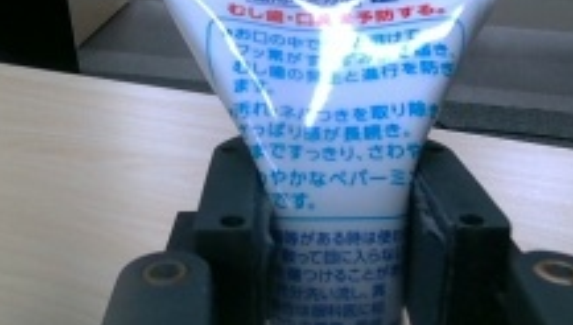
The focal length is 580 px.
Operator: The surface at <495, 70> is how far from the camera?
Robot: It's roughly 169.7 centimetres from the lens.
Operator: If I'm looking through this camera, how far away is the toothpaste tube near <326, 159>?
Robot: Somewhere near 8.8 centimetres.
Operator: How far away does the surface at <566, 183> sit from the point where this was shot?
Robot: Around 42.3 centimetres.
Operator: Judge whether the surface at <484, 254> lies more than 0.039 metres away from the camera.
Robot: yes
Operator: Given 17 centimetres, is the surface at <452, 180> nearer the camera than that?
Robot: yes
